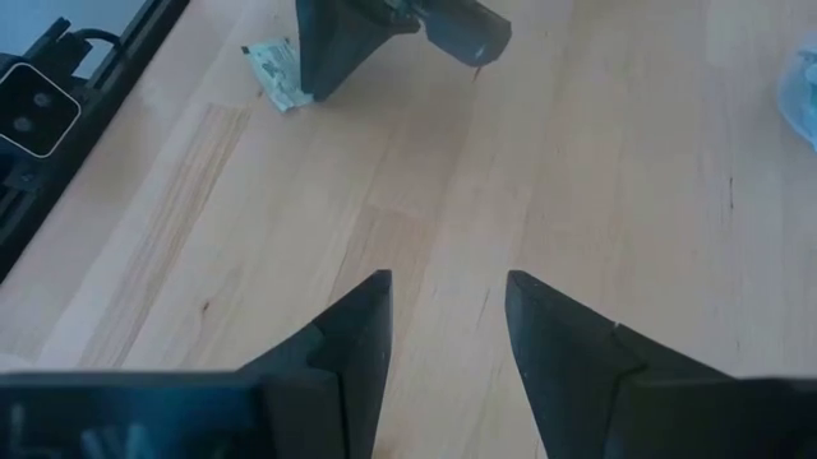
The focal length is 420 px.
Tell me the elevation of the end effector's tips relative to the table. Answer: The tips are 11.8cm up.
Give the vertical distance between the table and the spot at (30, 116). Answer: Its height is 3.5cm.
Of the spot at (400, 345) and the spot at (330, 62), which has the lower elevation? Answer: The spot at (400, 345) is lower.
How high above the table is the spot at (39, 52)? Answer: Its height is 4.4cm.
